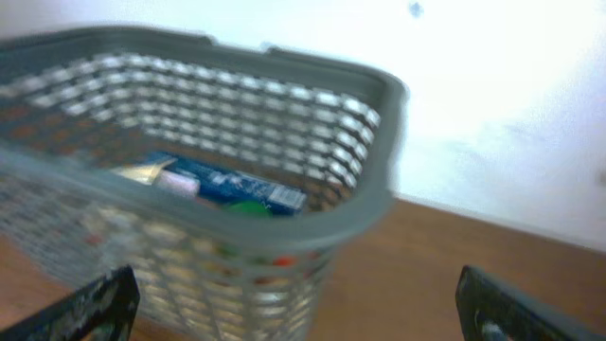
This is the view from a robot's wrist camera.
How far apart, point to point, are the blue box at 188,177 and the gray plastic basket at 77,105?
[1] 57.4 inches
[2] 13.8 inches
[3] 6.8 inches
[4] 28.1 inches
3
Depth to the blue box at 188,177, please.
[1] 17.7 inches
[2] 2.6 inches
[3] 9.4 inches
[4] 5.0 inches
1
